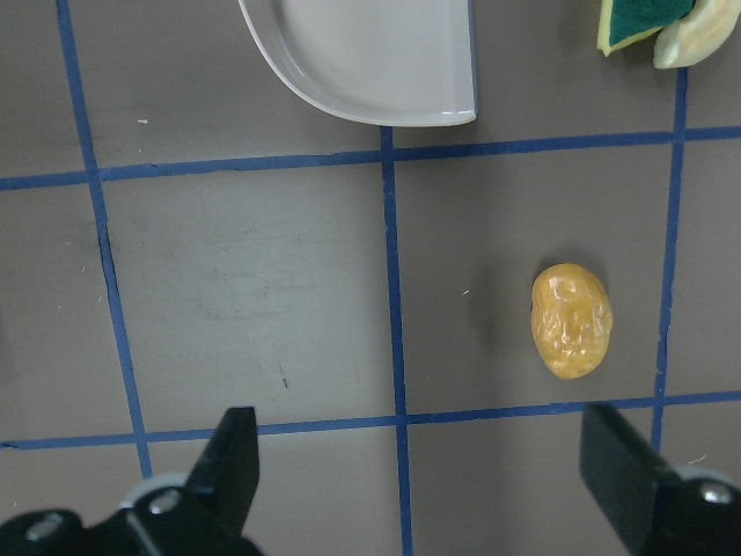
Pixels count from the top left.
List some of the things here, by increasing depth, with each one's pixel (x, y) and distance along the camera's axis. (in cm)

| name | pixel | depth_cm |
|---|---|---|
| white plastic dustpan | [394, 63] | 41.8 |
| orange oval toy food | [572, 316] | 42.8 |

